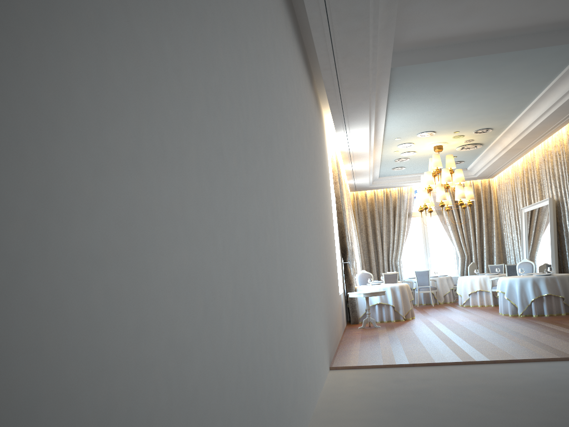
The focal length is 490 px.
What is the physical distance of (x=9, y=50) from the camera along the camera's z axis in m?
0.93

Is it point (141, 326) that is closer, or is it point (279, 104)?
point (141, 326)

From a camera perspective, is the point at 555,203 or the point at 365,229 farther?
the point at 365,229

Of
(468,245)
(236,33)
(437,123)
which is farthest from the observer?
(468,245)

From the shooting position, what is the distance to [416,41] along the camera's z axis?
7368mm

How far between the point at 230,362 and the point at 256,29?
2366 millimetres

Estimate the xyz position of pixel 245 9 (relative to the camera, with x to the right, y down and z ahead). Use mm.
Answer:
(-251, -1309, 3158)

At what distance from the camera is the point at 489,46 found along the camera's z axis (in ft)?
24.4

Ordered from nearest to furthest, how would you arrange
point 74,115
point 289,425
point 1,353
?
1. point 1,353
2. point 74,115
3. point 289,425

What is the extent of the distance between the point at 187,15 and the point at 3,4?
3.78 feet

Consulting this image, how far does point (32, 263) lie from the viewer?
0.94 metres

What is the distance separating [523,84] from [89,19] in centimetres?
911

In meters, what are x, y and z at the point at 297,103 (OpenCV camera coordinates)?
(0.15, -1.25, 5.61)

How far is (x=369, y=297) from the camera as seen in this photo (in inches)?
453

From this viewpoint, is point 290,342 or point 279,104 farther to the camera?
point 279,104

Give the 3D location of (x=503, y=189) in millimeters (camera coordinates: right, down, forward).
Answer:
(7290, -804, 16387)

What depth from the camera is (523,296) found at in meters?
10.7

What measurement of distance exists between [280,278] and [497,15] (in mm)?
5394

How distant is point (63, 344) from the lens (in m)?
1.01

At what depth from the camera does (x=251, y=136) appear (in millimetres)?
3010

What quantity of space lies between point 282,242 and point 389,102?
20.6 ft

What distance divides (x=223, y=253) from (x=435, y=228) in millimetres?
23075

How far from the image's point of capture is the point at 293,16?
5980 millimetres
